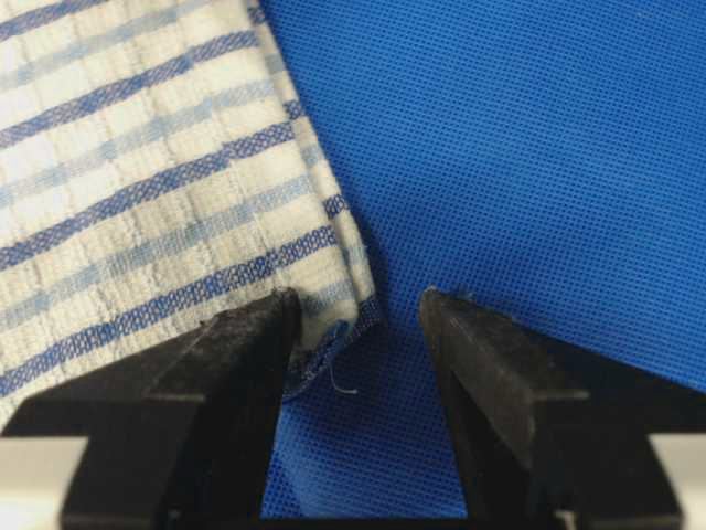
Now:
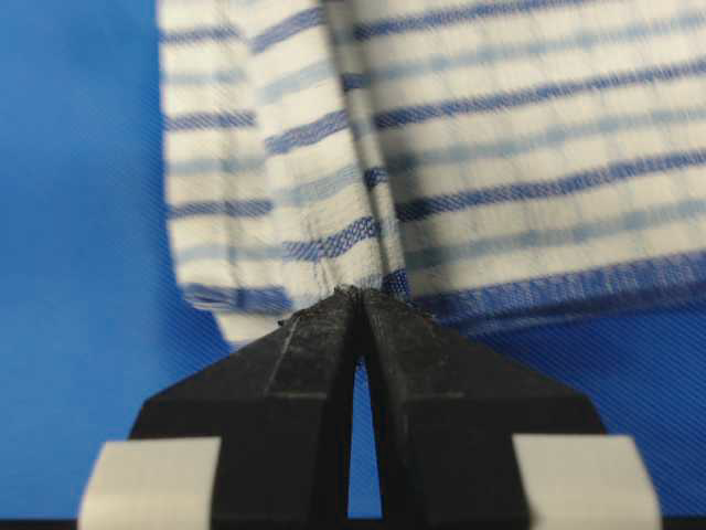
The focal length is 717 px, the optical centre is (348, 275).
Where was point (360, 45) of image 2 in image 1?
out of view
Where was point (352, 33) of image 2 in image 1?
out of view
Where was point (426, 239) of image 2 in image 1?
out of view
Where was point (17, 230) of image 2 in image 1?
out of view
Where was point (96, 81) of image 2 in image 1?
out of view
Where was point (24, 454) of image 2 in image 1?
out of view
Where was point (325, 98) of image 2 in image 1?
out of view
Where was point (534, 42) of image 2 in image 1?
out of view
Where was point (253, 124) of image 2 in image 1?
out of view
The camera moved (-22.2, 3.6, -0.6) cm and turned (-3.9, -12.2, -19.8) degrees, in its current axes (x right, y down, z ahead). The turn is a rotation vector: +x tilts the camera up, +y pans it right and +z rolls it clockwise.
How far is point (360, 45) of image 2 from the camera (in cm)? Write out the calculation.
Match in image 1: out of view, so can't triangulate
Depth by eye ≈ 19.9 cm
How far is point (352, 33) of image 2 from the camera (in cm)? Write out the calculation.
Match in image 1: out of view, so can't triangulate
Depth by eye ≈ 19.9 cm
